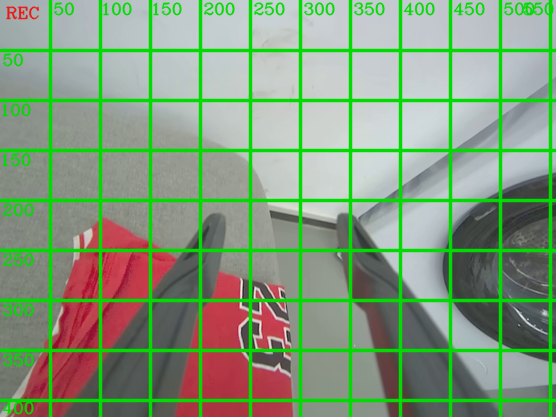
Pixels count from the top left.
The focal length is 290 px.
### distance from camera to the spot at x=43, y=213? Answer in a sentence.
The camera is separated from the spot at x=43, y=213 by 235 millimeters.

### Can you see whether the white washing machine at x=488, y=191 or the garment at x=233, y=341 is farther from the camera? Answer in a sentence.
For the white washing machine at x=488, y=191 versus the garment at x=233, y=341, the deeper object is the white washing machine.

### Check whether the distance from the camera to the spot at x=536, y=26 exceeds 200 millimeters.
Yes.

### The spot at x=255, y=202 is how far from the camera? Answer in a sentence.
The distance between the lens and the spot at x=255, y=202 is 395 millimeters.

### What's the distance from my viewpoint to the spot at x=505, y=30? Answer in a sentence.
The distance from the camera to the spot at x=505, y=30 is 437 millimeters.

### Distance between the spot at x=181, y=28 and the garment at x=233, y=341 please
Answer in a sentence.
Measured in 3D, the distance from the spot at x=181, y=28 to the garment at x=233, y=341 is 412 millimeters.

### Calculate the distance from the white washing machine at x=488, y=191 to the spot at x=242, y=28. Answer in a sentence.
The vector from the white washing machine at x=488, y=191 to the spot at x=242, y=28 has a length of 546 millimeters.

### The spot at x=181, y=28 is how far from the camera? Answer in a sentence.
Seen from the camera, the spot at x=181, y=28 lies at a depth of 393 millimeters.

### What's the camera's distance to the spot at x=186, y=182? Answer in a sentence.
Along the camera's viewing axis, the spot at x=186, y=182 is 342 millimeters out.

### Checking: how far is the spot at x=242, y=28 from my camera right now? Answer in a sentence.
In camera coordinates, the spot at x=242, y=28 has a depth of 401 millimeters.

